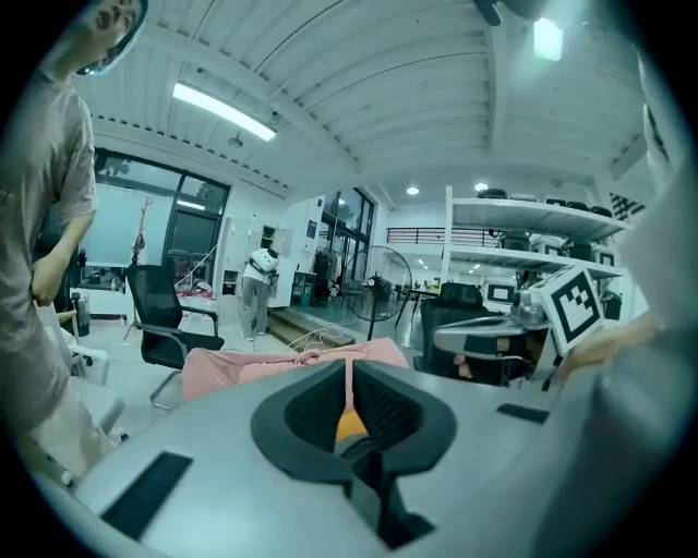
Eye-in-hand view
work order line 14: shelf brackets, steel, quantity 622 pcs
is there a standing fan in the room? yes, there's one toward the middle of the room.
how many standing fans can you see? just one
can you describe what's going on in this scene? it's a fisheye view of a big white workshop or office space, with a dark gripper in front holding its jaws over some pink fabric. someone stands close by on the left and another person is further back, facing away. there are also office chairs, a standing fan and shelves with stuff on them.
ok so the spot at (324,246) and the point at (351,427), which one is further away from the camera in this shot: Looks like the spot at (324,246).
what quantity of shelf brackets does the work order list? 622 pcs
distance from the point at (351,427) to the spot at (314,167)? It's about 3.32 meters.
